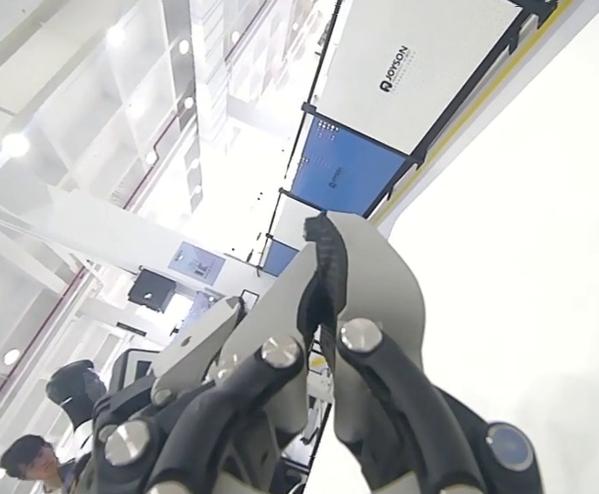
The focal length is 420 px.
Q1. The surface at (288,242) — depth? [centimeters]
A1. 518.3 cm

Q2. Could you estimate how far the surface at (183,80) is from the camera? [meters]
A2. 8.595 m

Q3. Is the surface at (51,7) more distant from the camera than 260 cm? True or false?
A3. true

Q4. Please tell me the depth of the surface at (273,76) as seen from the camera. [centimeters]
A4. 894.2 cm

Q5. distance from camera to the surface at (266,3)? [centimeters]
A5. 892.8 cm

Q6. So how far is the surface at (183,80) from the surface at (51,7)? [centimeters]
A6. 270.2 cm

